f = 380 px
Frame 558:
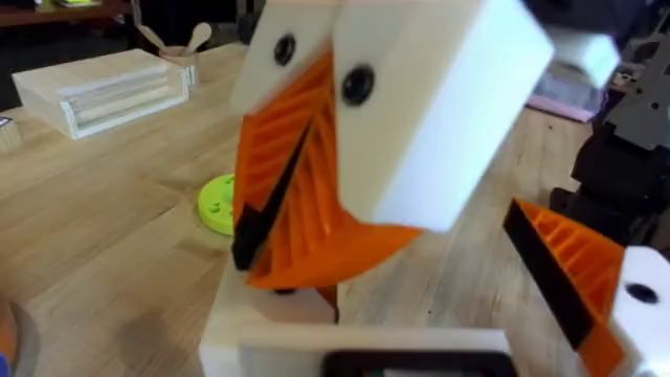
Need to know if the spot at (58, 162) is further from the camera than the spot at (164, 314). Yep
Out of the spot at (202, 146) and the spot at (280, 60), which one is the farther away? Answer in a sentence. I think the spot at (202, 146).
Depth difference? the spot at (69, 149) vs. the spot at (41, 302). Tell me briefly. by 6.5 in
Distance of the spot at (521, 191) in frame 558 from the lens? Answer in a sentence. The camera is 21.0 in from the spot at (521, 191) in frame 558.
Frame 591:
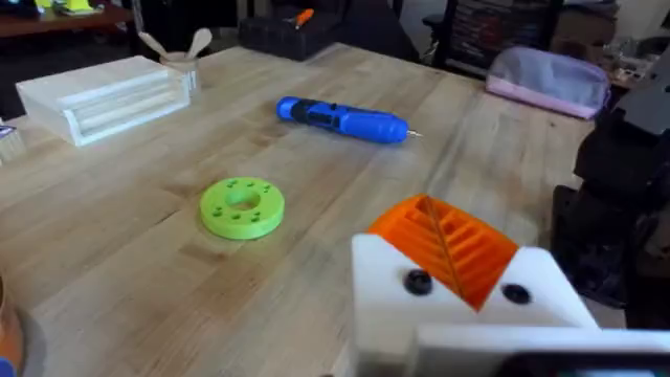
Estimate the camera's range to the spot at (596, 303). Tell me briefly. Depth: 14.6 in.
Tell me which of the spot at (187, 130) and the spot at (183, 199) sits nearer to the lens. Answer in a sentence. That would be the spot at (183, 199).
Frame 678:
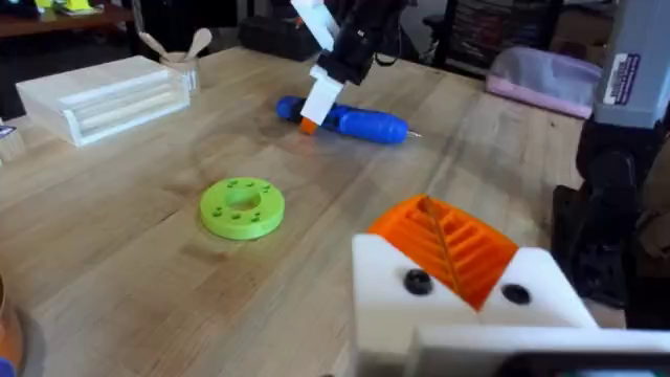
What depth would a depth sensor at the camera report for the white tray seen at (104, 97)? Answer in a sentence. The camera is 20.3 in from the white tray seen at (104, 97).
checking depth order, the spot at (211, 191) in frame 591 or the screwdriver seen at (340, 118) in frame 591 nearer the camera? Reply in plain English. The spot at (211, 191) in frame 591, by the look of it.
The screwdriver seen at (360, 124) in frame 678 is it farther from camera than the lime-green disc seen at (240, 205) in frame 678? Yep
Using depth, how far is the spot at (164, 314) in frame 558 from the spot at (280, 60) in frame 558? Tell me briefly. 9.7 in
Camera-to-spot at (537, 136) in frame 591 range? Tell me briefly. Around 26.7 in.
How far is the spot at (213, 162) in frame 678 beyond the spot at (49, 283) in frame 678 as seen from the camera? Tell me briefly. 6.7 in more distance.
